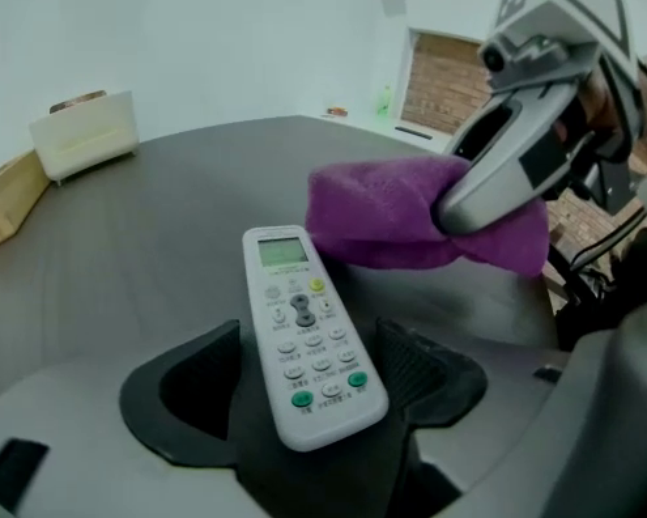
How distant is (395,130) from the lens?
712 mm

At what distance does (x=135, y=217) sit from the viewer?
154 mm

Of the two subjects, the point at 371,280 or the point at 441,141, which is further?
the point at 441,141

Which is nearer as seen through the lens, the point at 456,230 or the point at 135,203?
the point at 456,230

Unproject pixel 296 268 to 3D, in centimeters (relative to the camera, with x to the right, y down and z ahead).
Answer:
(-1.4, 0.5, 10.3)

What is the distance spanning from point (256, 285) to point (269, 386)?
1.81 inches

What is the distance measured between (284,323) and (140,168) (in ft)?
1.227

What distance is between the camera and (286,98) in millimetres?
612

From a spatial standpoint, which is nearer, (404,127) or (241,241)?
(241,241)

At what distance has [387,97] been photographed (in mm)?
1084

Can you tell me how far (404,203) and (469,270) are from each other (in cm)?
14.0

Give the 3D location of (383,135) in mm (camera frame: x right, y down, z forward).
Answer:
(212, -411, 575)

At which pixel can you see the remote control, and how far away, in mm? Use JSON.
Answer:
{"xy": [305, 334], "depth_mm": 82}

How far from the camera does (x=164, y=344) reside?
0.091m

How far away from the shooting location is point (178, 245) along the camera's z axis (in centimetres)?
14.2

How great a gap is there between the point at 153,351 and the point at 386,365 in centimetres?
12.3

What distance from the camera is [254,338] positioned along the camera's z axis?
108 millimetres

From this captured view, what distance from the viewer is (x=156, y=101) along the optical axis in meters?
0.301
